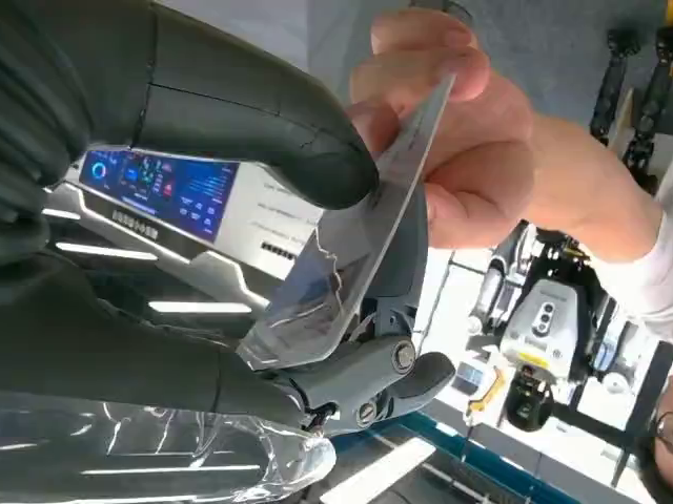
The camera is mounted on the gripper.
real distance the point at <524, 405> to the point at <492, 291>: 0.5 m.
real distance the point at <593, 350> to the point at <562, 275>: 0.3 m.
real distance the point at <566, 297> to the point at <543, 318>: 0.1 m.
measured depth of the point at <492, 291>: 1.9 m.
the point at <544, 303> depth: 1.7 m.
